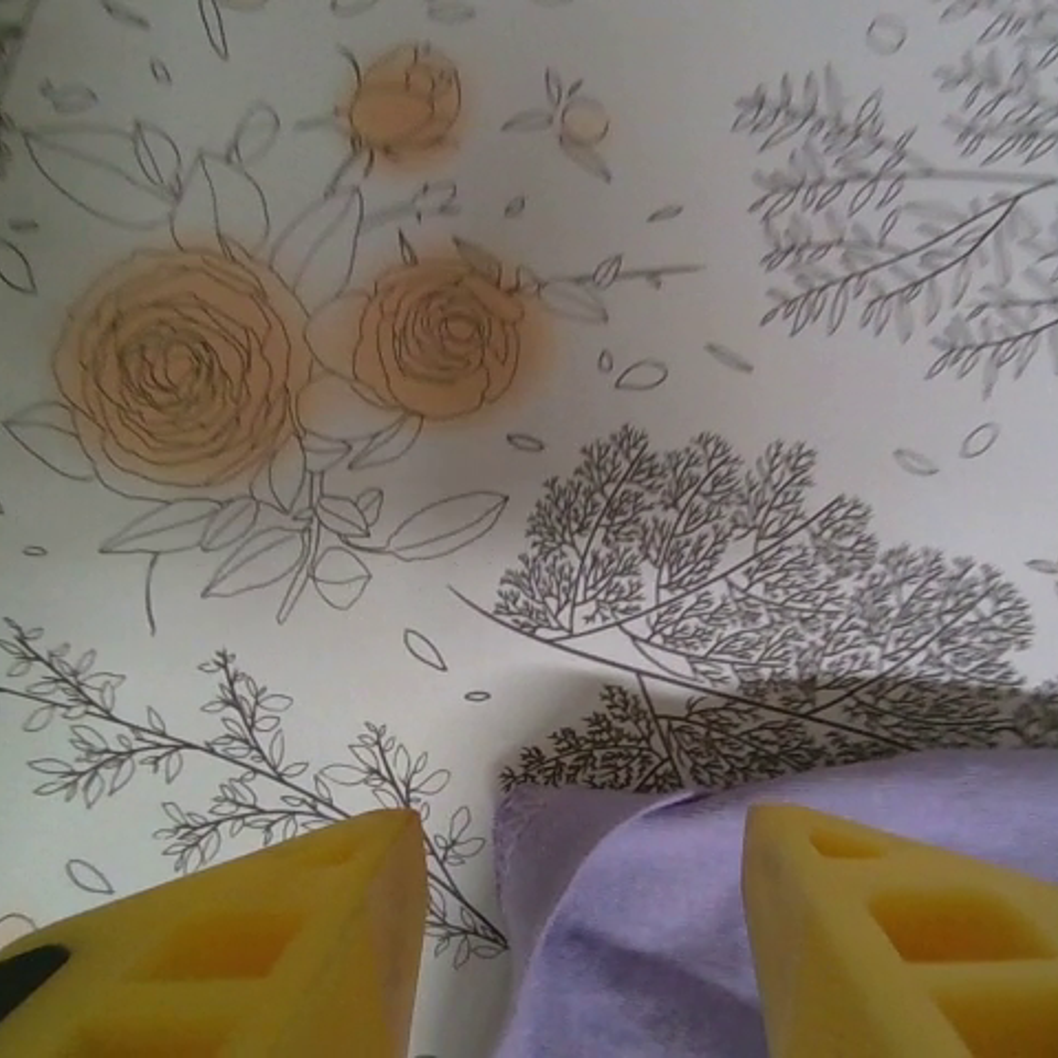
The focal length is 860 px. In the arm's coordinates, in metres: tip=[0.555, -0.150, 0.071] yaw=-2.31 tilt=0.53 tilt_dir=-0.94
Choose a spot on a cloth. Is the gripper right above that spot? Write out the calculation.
Cloth: at (618, 882)
Spot straight below the gripper: (551, 761)
Offset right in the picture ≈ 0.010 m
Offset up in the picture ≈ -0.019 m
Picture right, in the arm's axes = (cos(yaw), sin(yaw)) = (cos(-2.31), sin(-2.31)) = (-0.674, -0.739)
Picture up, in the arm's axes = (-sin(yaw), cos(yaw)) = (0.739, -0.674)
Move = offset right * picture right + offset up * picture up = 0.010 * (-0.674, -0.739) + (-0.019) * (0.739, -0.674) = (-0.021, 0.005) m
Target = tip + move = (0.555, -0.150) + (-0.021, 0.005) = (0.534, -0.145) m
Length of the move = sqrt((-0.021)^2 + 0.005^2) = 0.022 m
Lined up (within 0.02 m)? 0.022 >= 0.02, so no
